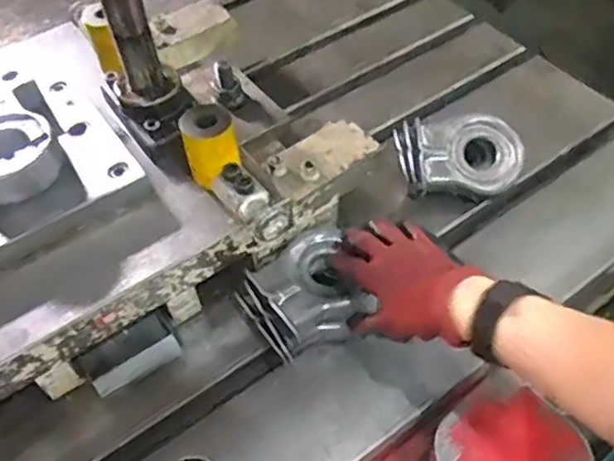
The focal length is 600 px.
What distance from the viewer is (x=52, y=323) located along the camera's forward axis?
0.524 metres

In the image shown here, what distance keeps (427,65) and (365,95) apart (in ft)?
0.365

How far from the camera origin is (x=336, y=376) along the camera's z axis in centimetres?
58.8

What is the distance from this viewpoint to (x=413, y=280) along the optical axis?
51.3 cm

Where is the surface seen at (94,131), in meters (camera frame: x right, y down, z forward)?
(-0.221, -0.103, 0.626)

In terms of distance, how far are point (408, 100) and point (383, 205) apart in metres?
0.189

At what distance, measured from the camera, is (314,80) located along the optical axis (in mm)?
875

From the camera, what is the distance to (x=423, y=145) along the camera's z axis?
0.686 meters

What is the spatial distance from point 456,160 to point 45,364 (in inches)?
18.84

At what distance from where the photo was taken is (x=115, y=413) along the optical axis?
592 millimetres

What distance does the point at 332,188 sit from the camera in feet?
2.066

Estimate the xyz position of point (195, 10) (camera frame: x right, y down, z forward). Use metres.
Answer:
(-0.151, -0.299, 0.818)

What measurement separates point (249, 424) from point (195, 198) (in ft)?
0.741

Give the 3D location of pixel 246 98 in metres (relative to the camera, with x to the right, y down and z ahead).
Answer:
(-0.073, -0.160, 0.728)

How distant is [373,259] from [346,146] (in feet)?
0.537

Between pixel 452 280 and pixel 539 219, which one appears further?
pixel 539 219

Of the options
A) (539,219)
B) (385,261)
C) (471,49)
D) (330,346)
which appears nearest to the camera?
(385,261)

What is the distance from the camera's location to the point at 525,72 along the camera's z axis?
0.838 metres

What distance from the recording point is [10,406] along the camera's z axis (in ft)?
1.888

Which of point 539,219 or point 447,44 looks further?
point 447,44

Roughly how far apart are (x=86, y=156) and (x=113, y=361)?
209 millimetres

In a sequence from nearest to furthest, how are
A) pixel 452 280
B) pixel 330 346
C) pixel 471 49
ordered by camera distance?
pixel 452 280 → pixel 330 346 → pixel 471 49

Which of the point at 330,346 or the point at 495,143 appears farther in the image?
the point at 495,143
